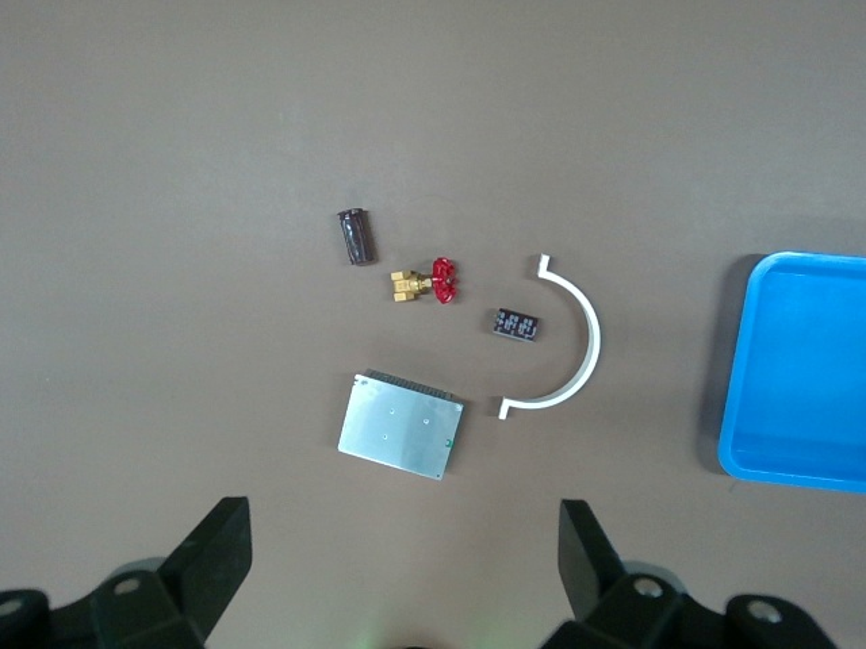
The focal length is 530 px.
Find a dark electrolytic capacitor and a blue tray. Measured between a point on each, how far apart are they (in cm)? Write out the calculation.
Dark electrolytic capacitor: at (353, 219), depth ~ 59.4 cm
Blue tray: at (794, 409), depth ~ 61.2 cm
Difference in the image plane ~ 56.0 cm
Depth difference = 61.2 - 59.4 = 1.8 cm
Distance = sqrt(difference in the image plane**2 + depth difference**2) = sqrt(56.0**2 + 1.8**2) = 56.0 cm
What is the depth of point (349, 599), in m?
0.69
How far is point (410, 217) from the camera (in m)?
0.61
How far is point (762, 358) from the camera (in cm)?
60.5
